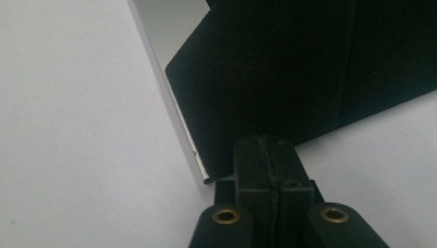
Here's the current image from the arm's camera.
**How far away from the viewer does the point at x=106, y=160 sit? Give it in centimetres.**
about 12.0 cm

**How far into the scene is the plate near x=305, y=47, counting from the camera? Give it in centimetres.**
about 12.8 cm

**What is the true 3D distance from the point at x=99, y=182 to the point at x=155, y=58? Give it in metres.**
about 0.056 m

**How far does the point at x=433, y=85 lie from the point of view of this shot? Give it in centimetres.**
about 12.9 cm

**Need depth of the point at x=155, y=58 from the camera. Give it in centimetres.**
about 14.0 cm

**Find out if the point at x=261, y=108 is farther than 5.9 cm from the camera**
yes

